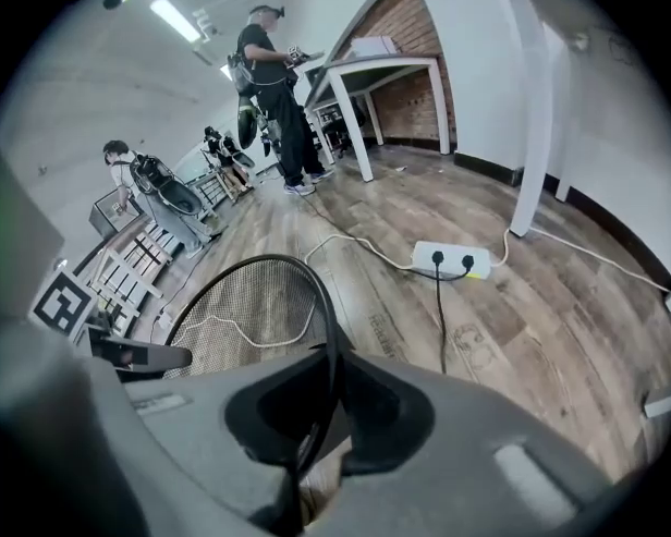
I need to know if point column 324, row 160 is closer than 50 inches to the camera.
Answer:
no
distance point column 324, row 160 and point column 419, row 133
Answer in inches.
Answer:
59.0 inches
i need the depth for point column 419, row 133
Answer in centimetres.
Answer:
120.3 centimetres
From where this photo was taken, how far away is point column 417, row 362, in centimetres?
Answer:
31.7 centimetres
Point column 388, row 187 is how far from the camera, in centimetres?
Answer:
90.9 centimetres
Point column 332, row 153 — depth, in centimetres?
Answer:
211.2 centimetres
